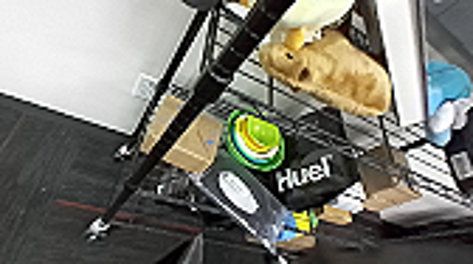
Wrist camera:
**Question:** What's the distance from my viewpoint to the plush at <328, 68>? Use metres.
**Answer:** I'd estimate 0.312 m.

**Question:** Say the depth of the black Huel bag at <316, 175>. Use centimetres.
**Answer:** About 70.2 cm.

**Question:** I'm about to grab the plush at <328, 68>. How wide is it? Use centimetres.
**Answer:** 8.7 cm

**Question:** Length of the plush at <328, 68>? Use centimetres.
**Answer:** It's 16.7 cm long.

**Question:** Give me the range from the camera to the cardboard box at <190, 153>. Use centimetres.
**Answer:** Approximately 59.7 cm.

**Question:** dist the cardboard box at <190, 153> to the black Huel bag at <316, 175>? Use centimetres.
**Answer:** roughly 35.7 cm

